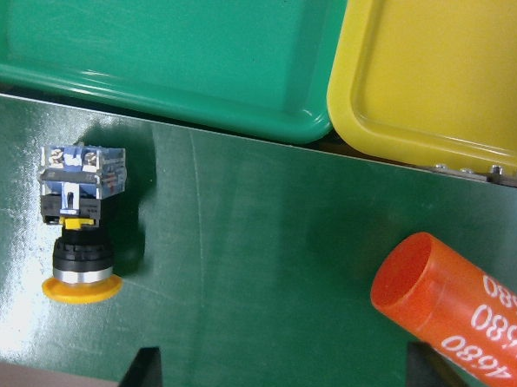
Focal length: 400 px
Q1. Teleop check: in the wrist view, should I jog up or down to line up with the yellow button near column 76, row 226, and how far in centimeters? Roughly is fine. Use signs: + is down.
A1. -5

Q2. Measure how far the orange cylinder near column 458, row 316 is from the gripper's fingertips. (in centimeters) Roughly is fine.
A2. 9

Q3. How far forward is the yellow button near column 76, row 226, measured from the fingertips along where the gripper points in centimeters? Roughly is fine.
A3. 4

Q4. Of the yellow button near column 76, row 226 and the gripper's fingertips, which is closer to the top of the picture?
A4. the yellow button near column 76, row 226

